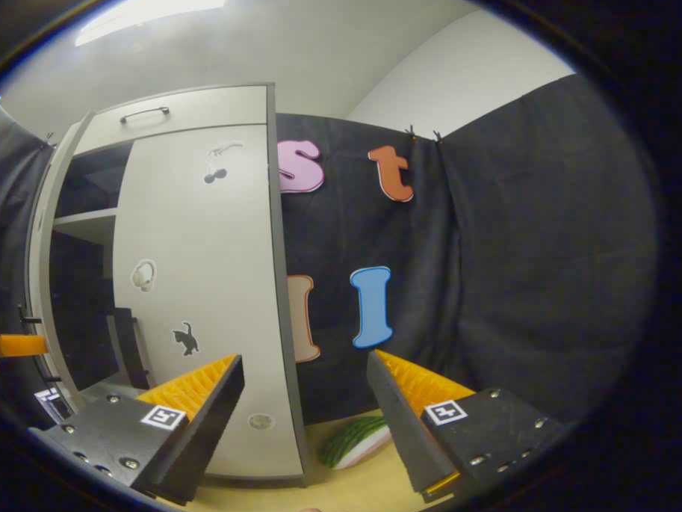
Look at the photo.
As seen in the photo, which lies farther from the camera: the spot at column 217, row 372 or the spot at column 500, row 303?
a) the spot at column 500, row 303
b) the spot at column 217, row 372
a

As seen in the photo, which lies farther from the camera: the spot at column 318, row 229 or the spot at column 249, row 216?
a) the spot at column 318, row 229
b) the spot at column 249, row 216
a

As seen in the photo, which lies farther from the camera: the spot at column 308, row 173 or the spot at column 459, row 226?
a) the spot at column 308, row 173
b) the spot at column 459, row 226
b

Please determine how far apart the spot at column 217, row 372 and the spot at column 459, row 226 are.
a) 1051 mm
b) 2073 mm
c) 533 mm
a

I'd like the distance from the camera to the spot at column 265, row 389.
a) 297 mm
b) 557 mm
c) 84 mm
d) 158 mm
a

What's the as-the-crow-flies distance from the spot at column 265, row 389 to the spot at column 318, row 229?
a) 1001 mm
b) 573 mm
b

